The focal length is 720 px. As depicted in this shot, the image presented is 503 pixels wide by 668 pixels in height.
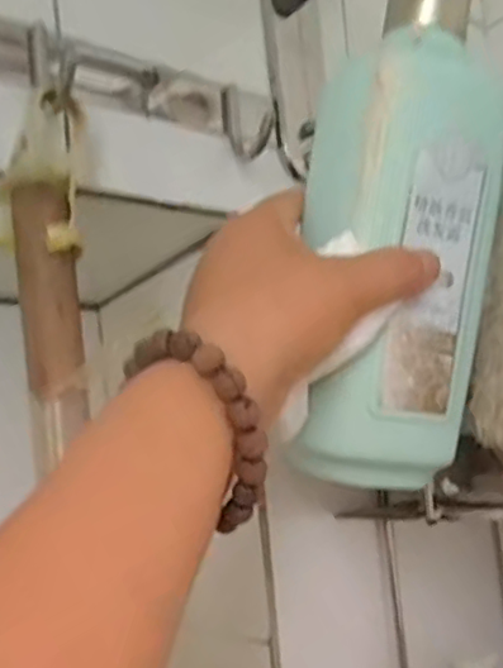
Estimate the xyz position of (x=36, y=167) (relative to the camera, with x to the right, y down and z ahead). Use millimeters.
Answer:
(-90, -69, 329)

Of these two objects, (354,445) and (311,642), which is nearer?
(354,445)

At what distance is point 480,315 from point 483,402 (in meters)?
0.04

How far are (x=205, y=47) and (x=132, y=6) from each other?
51 millimetres

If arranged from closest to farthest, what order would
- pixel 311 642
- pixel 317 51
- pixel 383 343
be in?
1. pixel 383 343
2. pixel 311 642
3. pixel 317 51

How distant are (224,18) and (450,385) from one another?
314 millimetres

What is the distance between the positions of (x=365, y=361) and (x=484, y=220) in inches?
3.25

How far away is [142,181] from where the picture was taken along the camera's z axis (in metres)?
0.53

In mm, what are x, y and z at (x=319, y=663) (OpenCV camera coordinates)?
(43, 210, 437)

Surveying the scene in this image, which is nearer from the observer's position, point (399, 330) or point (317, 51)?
point (399, 330)

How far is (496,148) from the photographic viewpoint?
1.040 feet

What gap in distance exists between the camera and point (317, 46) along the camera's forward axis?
1.604 ft

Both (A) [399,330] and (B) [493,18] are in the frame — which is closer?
(A) [399,330]

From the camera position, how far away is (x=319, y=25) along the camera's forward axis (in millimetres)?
489

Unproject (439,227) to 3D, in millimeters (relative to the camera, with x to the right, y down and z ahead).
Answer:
(79, -45, 307)

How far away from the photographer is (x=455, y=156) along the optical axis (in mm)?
307

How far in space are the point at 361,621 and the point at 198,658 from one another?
0.354ft

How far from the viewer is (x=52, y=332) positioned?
0.31 m

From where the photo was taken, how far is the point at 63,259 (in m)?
0.32

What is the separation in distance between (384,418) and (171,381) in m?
0.11

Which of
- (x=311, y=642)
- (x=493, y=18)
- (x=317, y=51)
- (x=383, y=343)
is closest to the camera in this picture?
(x=383, y=343)

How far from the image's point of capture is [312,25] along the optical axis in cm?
48.9

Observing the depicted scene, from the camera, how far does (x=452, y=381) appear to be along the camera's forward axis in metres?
0.31
